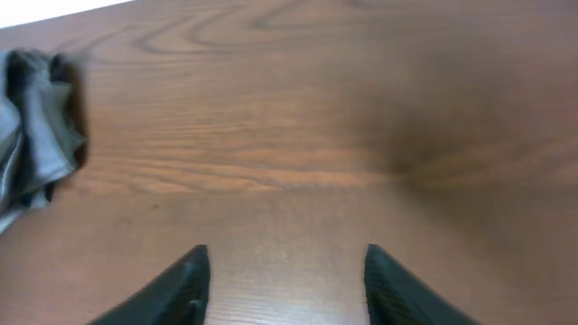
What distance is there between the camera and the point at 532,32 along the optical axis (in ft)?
1.050

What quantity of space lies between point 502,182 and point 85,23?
675mm

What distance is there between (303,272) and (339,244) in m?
0.045

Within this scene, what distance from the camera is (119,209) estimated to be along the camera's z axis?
0.373 metres

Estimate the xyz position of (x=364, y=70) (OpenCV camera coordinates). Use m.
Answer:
(0.095, -0.109, 0.354)

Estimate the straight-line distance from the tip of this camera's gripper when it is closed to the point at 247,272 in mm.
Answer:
231

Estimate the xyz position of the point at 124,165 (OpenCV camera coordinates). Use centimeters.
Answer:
(-21.9, 0.6, 39.5)

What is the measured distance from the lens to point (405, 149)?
310mm

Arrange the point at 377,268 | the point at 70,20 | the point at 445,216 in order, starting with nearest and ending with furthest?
the point at 377,268 < the point at 445,216 < the point at 70,20

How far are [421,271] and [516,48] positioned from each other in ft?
0.865

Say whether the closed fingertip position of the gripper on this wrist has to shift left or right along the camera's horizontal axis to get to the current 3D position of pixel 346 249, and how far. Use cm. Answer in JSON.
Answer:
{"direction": "right", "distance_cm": 6.0}

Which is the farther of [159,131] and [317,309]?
[159,131]

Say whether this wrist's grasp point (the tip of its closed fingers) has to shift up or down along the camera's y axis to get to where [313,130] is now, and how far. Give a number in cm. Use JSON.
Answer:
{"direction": "up", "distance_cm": 7.1}

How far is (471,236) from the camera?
0.880 feet

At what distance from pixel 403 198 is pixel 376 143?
0.066 metres

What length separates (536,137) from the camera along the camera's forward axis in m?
0.283

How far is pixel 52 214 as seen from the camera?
0.397m

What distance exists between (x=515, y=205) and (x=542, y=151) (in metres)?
0.061

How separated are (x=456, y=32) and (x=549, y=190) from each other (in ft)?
0.647

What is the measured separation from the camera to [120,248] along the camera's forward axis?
354 mm

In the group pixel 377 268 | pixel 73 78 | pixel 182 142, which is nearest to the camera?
pixel 377 268

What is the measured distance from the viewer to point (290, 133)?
0.350 metres

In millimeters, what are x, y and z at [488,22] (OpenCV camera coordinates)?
(234, -161, 337)

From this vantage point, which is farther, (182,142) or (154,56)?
(154,56)

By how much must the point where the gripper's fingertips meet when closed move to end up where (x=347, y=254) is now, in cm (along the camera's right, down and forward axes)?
(6.1, 5.7, 19.5)

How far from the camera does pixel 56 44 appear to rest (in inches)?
20.64
